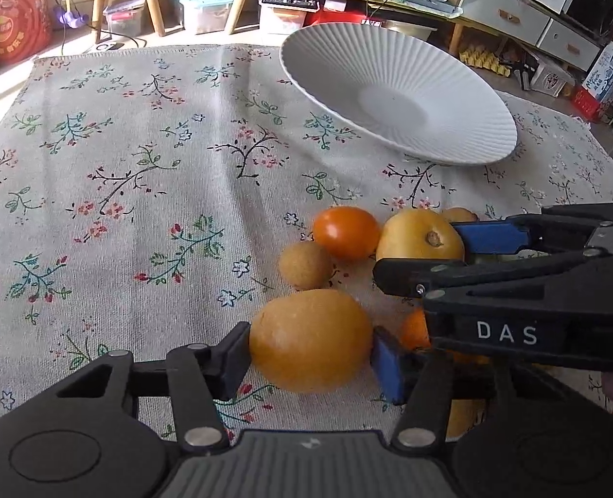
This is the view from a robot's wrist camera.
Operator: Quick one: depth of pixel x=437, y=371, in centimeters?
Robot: 8.5 centimeters
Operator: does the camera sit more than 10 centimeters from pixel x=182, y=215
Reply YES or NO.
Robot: YES
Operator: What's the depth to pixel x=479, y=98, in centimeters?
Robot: 29.6 centimeters
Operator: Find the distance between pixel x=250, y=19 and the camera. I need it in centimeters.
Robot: 101.6 centimeters
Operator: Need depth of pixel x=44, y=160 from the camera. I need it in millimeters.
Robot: 194 millimeters
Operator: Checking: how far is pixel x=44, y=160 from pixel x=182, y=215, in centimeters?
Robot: 11.8 centimeters
